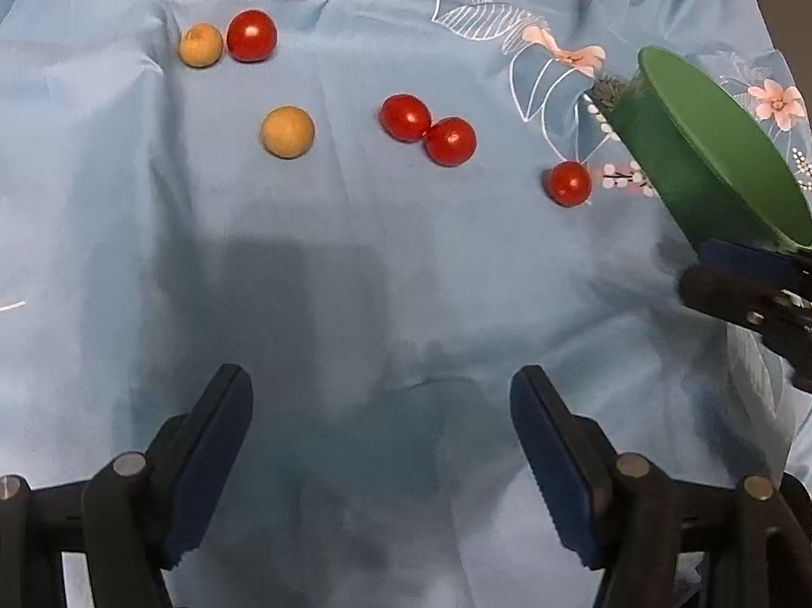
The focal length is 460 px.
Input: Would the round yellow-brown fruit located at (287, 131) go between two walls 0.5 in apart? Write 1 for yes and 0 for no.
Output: 0
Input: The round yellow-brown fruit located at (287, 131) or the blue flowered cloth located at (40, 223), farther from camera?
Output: The round yellow-brown fruit
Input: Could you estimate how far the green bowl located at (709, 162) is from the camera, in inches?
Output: 8.8 in
